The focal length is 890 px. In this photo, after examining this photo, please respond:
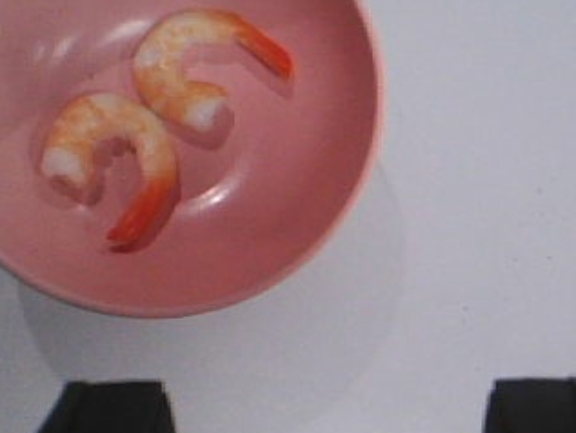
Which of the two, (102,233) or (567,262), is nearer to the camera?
(102,233)

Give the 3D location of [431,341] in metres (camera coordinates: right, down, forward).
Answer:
(0.053, 0.046, 0.332)

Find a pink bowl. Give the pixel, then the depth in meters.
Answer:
(146,93), 0.323 meters

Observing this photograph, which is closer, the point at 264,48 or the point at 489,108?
the point at 264,48

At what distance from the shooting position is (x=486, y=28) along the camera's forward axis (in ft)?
1.159

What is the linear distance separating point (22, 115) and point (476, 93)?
170 mm

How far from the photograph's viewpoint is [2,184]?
0.289 m

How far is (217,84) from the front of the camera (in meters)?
0.325

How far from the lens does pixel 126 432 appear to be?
4.25 inches

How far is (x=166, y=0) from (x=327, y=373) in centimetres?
14.7

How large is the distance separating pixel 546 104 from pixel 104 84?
0.170m

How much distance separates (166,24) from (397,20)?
91 mm

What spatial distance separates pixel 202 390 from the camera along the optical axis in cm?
32.1

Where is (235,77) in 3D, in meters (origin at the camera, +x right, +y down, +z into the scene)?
(-0.019, -0.051, 0.327)

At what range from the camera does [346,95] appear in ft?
0.979

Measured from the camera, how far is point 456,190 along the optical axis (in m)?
0.342

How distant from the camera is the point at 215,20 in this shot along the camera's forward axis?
0.325 metres

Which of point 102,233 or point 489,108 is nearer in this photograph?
point 102,233
